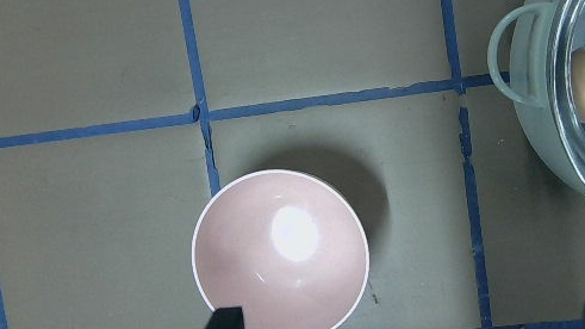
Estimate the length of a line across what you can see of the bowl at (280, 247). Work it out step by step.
Physical span ≈ 14.8 cm
Edges: (210, 202), (353, 309)
Apparent span = √((353 - 210)² + (309 - 202)²) = 179 px
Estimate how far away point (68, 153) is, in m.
0.535
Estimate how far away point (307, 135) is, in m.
0.518
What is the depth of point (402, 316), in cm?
52.9
